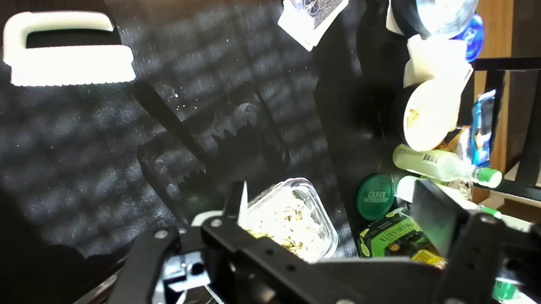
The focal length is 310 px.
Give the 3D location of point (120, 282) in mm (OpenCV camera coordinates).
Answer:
(-42, 35, 85)

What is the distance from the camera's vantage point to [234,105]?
0.411 meters

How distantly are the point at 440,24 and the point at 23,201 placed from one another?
0.597 meters

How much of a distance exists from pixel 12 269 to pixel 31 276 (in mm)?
20

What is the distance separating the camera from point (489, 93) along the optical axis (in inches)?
21.23

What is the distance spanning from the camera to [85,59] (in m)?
0.290

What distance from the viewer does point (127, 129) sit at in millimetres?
360

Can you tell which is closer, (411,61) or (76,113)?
(76,113)

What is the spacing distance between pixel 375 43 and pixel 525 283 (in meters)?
0.445

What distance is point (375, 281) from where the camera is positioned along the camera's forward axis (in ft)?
0.287

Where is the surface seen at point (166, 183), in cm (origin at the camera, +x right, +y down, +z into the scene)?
(-13.5, 3.7, 39.3)

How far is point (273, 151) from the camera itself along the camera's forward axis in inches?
17.79

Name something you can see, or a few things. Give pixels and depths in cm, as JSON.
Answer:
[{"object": "round green lid", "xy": [375, 204], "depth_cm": 55.7}, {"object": "box lettered margarita", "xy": [386, 236], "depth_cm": 52.4}]

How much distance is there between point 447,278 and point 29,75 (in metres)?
0.347

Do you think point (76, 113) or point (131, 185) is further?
point (131, 185)

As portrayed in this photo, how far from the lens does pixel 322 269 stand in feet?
0.293

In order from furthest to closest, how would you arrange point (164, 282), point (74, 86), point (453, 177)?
point (453, 177) → point (74, 86) → point (164, 282)

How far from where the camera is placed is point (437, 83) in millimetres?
485
